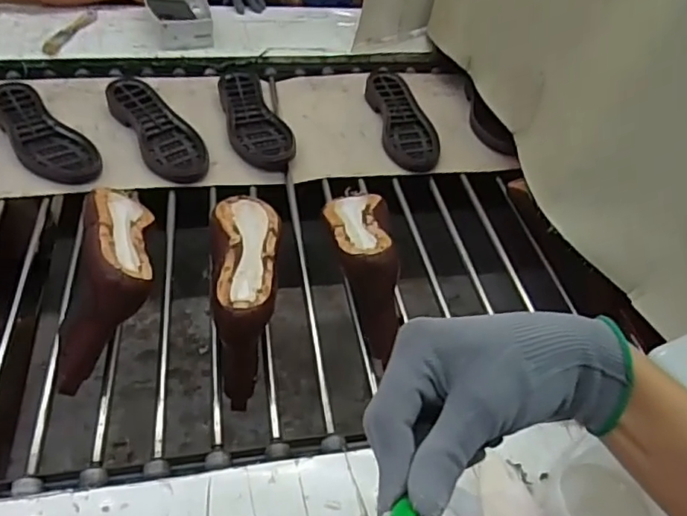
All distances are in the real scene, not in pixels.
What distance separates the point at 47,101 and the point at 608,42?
2.929 feet

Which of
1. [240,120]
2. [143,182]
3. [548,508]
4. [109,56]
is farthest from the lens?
[109,56]

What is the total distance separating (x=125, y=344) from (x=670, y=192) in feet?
2.468

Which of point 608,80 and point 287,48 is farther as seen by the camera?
point 287,48

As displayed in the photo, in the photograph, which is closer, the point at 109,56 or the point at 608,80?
the point at 608,80

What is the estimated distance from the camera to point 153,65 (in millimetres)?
1135

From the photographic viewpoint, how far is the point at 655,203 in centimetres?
66.5

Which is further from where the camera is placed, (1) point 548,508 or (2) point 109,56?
(2) point 109,56

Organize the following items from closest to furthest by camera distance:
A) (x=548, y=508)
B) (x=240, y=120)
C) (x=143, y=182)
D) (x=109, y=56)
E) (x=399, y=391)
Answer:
1. (x=399, y=391)
2. (x=548, y=508)
3. (x=143, y=182)
4. (x=240, y=120)
5. (x=109, y=56)

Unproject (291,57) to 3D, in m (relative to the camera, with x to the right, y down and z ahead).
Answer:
(-0.104, -0.405, 1.185)

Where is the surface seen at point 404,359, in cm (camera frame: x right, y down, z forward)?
(2.9, 4.8, 28.2)

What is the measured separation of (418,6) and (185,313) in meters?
0.829

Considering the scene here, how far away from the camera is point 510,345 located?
273mm

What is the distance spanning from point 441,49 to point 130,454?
0.942 metres

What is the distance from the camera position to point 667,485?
0.908ft

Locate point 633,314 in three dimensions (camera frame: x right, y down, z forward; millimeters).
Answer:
(338, 65, 684)

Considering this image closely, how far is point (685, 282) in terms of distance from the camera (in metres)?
0.635

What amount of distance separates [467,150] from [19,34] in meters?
0.905

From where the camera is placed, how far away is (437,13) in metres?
1.237

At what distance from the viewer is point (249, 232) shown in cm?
72.9

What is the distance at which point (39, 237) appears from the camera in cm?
78.9

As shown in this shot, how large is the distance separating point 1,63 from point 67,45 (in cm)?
12.1

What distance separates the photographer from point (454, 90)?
1.164 m
